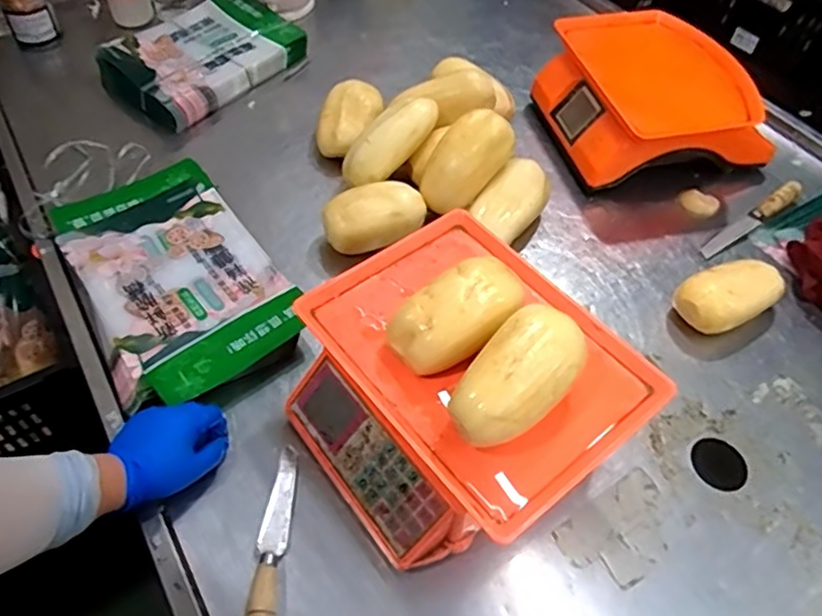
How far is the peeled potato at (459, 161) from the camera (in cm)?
85.6
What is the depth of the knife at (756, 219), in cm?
88.5
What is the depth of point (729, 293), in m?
0.748
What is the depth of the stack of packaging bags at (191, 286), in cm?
77.8
